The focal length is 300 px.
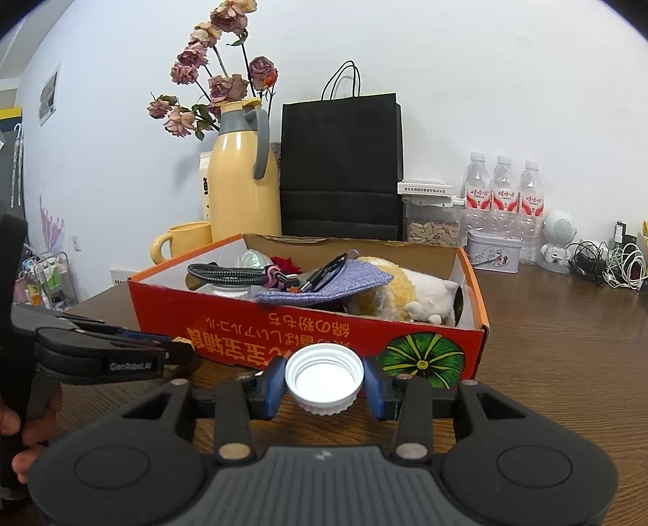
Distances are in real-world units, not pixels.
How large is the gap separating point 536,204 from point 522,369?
44.7cm

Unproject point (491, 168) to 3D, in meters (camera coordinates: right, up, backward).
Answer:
(0.368, 0.272, -0.551)

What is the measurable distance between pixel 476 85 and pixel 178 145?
2.829ft

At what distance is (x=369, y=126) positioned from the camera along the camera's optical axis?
51.4 cm

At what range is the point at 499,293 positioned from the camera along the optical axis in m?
0.403

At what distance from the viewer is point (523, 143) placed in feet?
1.636

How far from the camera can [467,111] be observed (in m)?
0.522

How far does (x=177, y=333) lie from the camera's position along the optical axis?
0.862 feet

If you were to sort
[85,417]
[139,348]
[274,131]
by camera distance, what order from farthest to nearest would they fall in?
[274,131] > [85,417] > [139,348]

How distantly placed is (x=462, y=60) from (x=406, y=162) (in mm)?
299

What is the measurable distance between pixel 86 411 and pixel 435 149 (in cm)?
73.4

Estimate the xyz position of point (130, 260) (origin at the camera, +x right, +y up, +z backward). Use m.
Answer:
(-0.806, 0.131, -1.061)

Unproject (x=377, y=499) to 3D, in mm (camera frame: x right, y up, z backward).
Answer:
(9, -36, -43)

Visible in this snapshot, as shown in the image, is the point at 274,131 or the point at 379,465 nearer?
the point at 379,465

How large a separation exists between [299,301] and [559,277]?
562 millimetres

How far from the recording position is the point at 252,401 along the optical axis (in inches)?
3.54

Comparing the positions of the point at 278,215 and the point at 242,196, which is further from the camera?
the point at 278,215

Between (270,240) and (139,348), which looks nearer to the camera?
(139,348)

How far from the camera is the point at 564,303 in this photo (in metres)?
0.360

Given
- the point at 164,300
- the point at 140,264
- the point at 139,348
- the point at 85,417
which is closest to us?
the point at 139,348

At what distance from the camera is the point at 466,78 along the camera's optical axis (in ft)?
1.605

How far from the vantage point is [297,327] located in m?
0.207

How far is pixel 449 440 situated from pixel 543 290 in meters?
0.391
